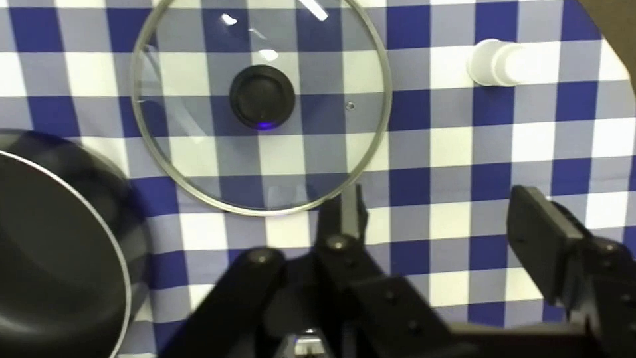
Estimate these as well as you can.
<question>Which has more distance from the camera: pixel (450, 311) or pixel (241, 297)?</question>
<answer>pixel (450, 311)</answer>
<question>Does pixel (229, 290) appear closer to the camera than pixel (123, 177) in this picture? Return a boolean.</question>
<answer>true</answer>
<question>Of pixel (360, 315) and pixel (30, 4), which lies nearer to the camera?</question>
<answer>pixel (360, 315)</answer>
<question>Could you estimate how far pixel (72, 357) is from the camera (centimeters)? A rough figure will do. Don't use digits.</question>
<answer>fifty-two centimetres</answer>
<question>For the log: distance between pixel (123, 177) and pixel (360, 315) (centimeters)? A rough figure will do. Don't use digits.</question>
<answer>forty-five centimetres</answer>
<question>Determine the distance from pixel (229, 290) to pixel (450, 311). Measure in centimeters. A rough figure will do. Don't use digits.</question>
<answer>forty-eight centimetres</answer>
